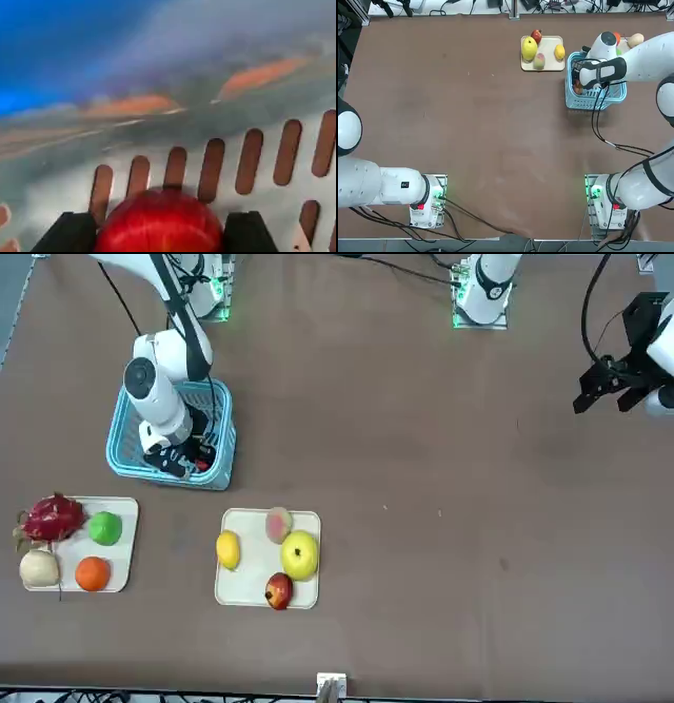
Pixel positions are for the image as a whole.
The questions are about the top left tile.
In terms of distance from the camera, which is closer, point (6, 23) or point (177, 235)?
point (177, 235)

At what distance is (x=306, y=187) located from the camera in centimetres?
18.4

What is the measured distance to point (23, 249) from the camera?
0.649 feet

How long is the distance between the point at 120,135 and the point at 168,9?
0.075m

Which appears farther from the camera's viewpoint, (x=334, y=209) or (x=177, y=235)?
(x=334, y=209)

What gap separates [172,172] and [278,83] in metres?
0.077

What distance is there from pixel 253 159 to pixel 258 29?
0.234 ft

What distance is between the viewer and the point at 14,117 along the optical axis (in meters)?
0.194

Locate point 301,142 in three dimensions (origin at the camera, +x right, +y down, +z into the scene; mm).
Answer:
(74, 9, 182)

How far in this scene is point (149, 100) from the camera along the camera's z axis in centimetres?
18.6

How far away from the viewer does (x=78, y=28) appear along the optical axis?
185 millimetres

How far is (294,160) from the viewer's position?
18.3cm

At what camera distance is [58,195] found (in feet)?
0.642

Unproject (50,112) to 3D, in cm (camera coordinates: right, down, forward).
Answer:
(-6.6, -0.8, 19.2)

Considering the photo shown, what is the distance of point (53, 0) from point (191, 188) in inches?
5.10

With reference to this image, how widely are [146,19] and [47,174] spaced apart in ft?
0.342

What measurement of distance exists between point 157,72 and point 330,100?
96mm

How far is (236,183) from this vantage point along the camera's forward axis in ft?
0.613

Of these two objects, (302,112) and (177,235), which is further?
(302,112)

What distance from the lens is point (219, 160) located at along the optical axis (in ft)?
0.612

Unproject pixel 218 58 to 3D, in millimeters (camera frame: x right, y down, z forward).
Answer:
(27, -37, 181)
